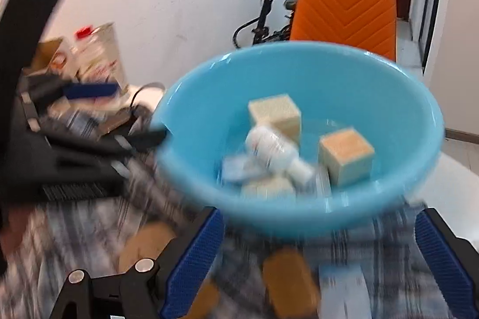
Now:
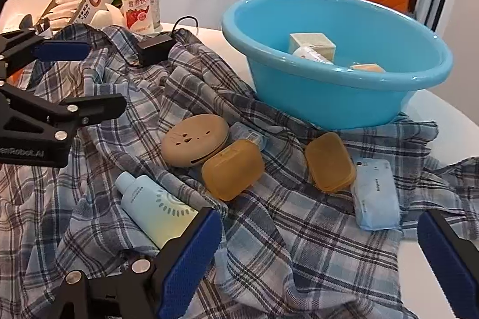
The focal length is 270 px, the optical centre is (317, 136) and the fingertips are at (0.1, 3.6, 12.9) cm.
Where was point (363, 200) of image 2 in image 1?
out of view
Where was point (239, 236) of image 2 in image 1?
out of view
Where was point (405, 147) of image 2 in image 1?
[386, 248]
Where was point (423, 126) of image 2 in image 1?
[409, 214]
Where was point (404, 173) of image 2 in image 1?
[384, 278]
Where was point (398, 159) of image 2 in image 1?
[378, 261]
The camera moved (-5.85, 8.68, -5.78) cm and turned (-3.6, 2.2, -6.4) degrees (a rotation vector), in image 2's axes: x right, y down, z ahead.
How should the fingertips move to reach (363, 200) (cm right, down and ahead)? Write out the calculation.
In image 1: out of view, so can't triangulate
Estimated depth ≈ 24.5 cm
Right of the camera ≈ 4.3 cm
Down from the camera ≈ 6.0 cm
Offset = (right, down, depth) − fingertips = (4.3, 6.0, 24.5) − (0.1, 3.6, 12.9) = (4.2, 2.4, 11.6) cm
If I closed now, would that point be between the fingertips? no
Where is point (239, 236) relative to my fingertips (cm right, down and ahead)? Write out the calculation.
In image 1: out of view, so can't triangulate
Estimated depth ≈ 21.3 cm
Right of the camera ≈ -6.7 cm
Down from the camera ≈ 8.5 cm
Offset = (right, down, depth) − fingertips = (-6.7, 8.5, 21.3) − (0.1, 3.6, 12.9) = (-6.8, 4.9, 8.4) cm
If I closed now, would that point be between the fingertips? no
